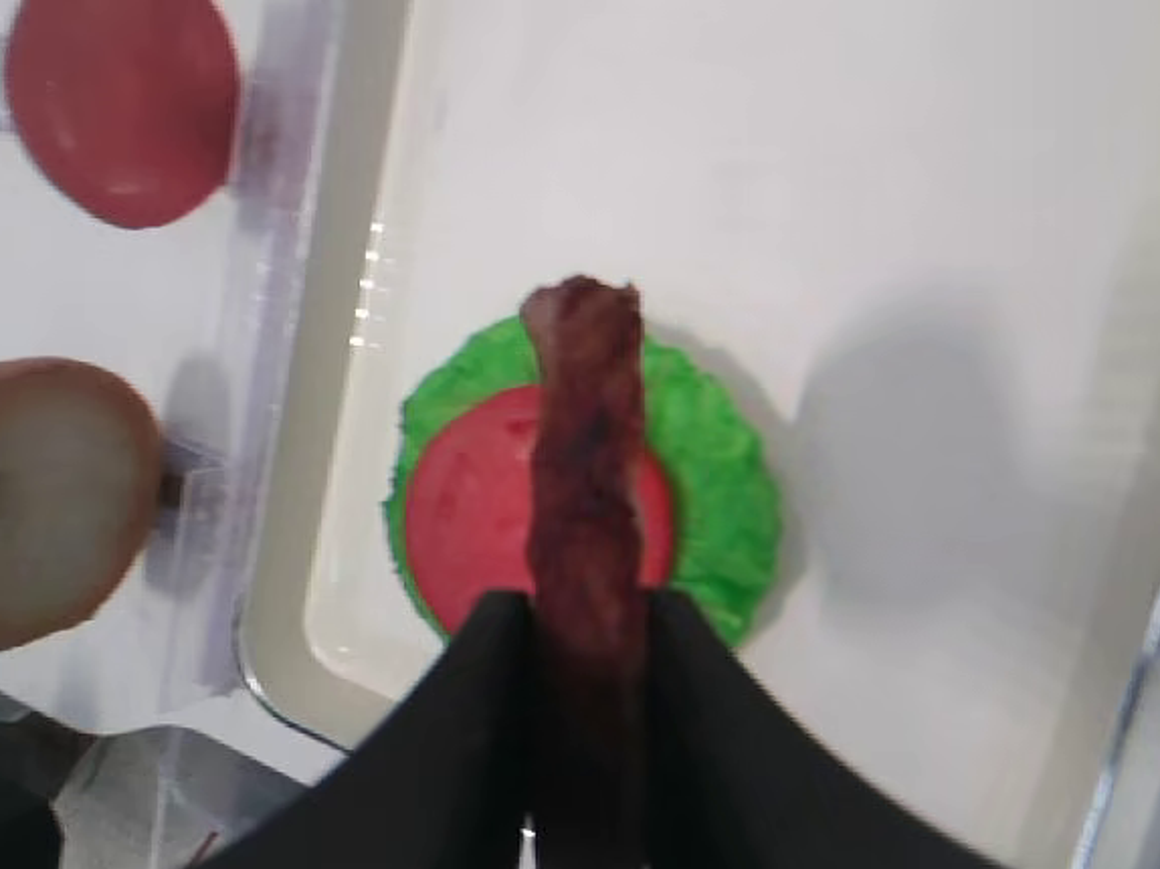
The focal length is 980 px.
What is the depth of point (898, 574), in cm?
27.5
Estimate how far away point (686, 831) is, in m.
0.08
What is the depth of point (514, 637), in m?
0.10
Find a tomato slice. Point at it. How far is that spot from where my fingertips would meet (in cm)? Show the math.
Where the fingertips would meet: pixel (582, 655), depth: about 12.2 cm
Tomato slice: pixel (124, 85), depth: about 28.2 cm
Ahead = object depth - fingertip depth = 28.2 - 12.2 = 16.0 cm
Right of the fingertips: about -13.0 cm
Down from the fingertips: about -12.9 cm
Straight-line distance = sqrt(ahead^2 + right^2 + down^2) = sqrt(16.0^2 + (-13.0)^2 + (-12.9)^2) = 24.3 cm
